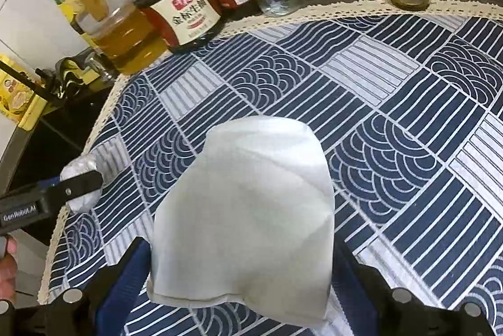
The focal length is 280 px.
[request] Up or down in the image: which way must the folded white paper napkin located at <252, 219> move to reach the plastic ball?
[reply] up
[request] Given that the folded white paper napkin located at <252, 219> won't move, must the plastic ball go left or right to reach it?
[reply] right
[request] Looking at the gripper camera image, is the folded white paper napkin located at <252, 219> narrower than 160mm? (Y/N)
[reply] Y
[request] depth check: moving the plastic ball to the folded white paper napkin located at <252, 219>, does it go closer to the camera or farther from it?
[reply] closer
